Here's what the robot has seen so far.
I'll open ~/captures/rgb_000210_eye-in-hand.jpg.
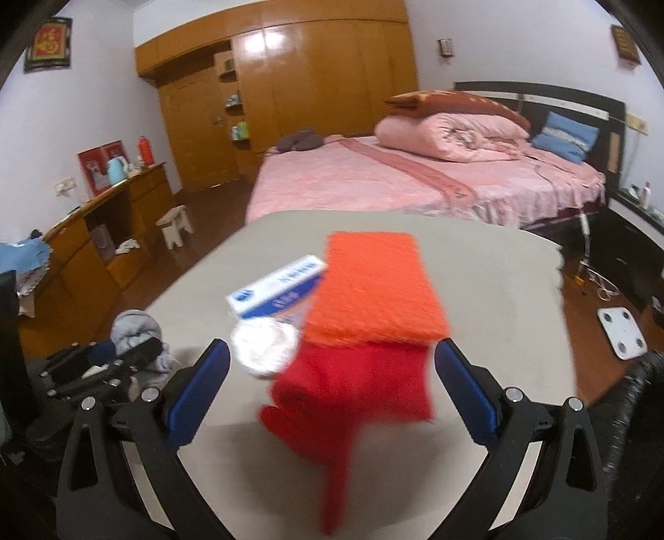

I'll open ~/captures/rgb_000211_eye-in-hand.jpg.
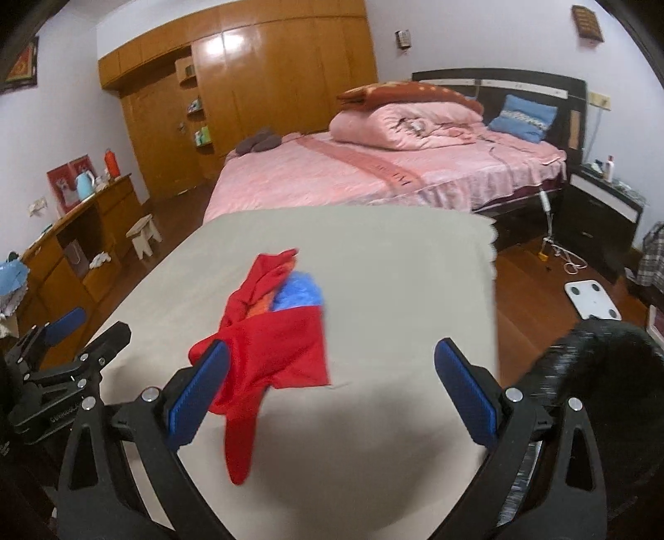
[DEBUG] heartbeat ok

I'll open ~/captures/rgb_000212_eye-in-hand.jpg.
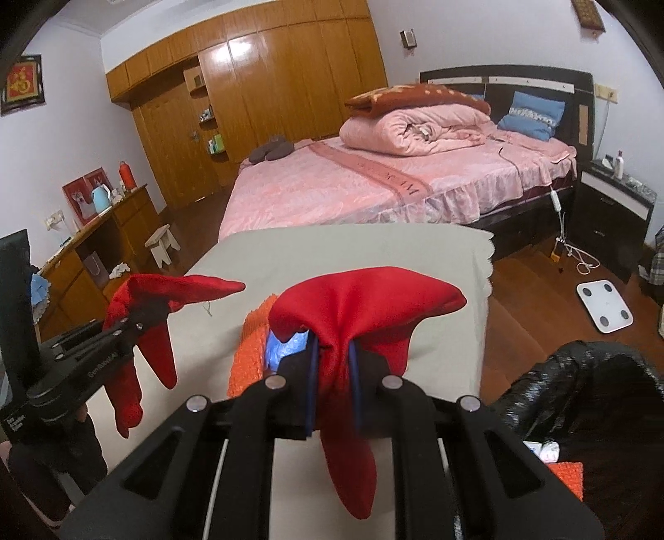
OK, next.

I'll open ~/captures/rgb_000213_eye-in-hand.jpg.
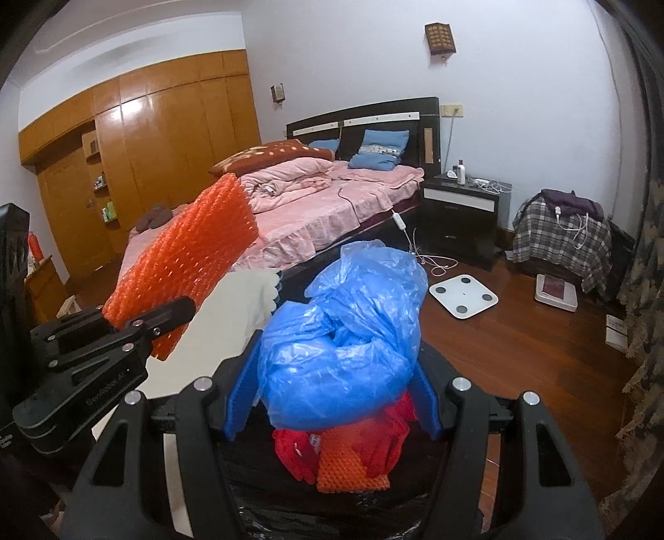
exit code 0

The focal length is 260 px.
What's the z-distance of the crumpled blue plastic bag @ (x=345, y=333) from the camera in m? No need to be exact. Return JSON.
{"estimate_m": 0.1}
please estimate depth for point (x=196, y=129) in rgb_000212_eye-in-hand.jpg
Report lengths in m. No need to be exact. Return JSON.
{"estimate_m": 2.7}
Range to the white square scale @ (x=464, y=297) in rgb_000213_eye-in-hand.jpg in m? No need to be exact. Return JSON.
{"estimate_m": 1.1}
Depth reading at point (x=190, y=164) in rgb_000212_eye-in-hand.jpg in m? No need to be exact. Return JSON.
{"estimate_m": 3.0}
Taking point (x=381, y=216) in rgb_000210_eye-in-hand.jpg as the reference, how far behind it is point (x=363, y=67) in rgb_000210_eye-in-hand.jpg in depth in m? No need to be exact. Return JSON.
{"estimate_m": 1.9}
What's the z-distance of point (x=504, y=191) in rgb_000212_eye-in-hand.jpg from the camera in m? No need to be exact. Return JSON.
{"estimate_m": 0.8}
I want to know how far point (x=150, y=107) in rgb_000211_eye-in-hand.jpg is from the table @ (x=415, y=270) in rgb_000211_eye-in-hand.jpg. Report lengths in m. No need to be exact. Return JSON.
{"estimate_m": 4.0}
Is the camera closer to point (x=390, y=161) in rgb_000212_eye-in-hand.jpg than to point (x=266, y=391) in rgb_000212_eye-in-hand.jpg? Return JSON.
{"estimate": false}
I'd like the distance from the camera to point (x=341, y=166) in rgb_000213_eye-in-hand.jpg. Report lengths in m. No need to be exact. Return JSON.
{"estimate_m": 1.9}
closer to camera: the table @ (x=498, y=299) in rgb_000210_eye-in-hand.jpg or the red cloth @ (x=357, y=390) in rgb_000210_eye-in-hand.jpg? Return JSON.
{"estimate": "red cloth"}
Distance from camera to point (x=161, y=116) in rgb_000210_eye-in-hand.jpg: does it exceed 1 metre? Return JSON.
{"estimate": true}
